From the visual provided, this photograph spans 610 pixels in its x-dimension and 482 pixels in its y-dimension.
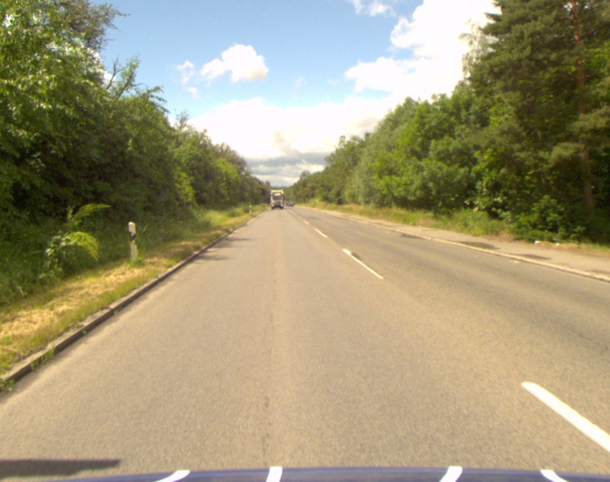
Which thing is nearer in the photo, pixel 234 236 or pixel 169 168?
pixel 234 236

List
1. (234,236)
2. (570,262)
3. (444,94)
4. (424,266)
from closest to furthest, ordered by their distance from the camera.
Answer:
(424,266), (570,262), (234,236), (444,94)

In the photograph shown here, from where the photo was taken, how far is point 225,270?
1278 cm

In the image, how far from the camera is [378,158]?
50590 millimetres

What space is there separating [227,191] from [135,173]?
1383 inches

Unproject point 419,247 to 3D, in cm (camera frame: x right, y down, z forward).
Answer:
(394, 19, 1882)

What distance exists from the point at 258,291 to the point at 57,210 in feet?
45.8

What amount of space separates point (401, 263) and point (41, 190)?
1119cm

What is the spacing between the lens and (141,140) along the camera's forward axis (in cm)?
2005

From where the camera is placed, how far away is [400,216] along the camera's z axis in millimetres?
37411

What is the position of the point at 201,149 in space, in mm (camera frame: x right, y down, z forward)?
(-10070, -8730, 49657)

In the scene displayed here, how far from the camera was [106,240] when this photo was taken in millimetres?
16614

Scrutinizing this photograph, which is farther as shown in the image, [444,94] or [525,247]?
[444,94]

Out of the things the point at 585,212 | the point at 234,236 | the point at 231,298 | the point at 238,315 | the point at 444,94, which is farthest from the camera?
the point at 444,94

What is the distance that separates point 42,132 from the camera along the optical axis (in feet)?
44.5

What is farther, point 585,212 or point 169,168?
point 169,168

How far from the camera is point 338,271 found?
1220cm

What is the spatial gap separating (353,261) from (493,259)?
4050mm

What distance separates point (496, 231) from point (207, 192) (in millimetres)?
32042

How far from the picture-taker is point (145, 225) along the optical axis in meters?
21.5

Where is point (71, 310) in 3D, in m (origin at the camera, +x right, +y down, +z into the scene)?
(-3.44, 1.01, 7.69)

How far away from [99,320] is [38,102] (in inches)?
302

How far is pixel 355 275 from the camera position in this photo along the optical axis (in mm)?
11461
